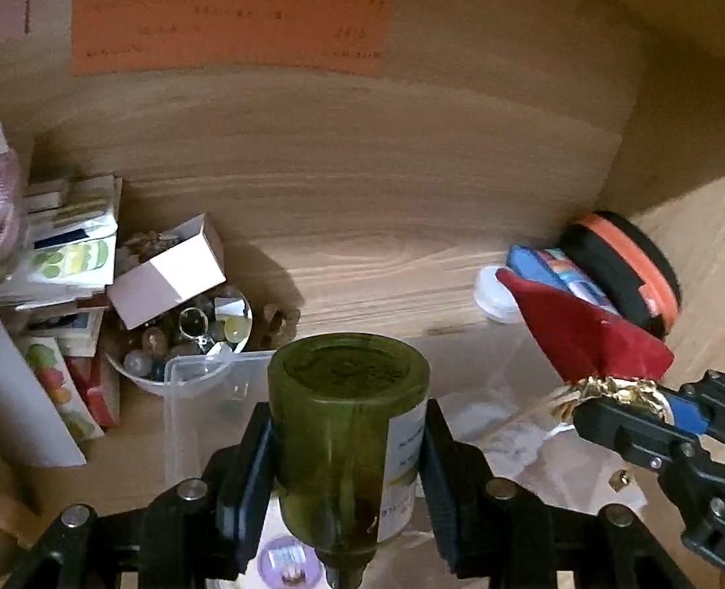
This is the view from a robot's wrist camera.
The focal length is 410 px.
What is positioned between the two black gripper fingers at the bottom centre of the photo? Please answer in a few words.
An upside-down green bottle
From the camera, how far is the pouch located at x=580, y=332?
approximately 13.4 cm
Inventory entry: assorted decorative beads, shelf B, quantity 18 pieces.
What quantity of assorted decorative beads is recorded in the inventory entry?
18 pieces
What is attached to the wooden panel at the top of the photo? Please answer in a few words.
An orange sheet of paper
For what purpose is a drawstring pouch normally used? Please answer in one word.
Storage
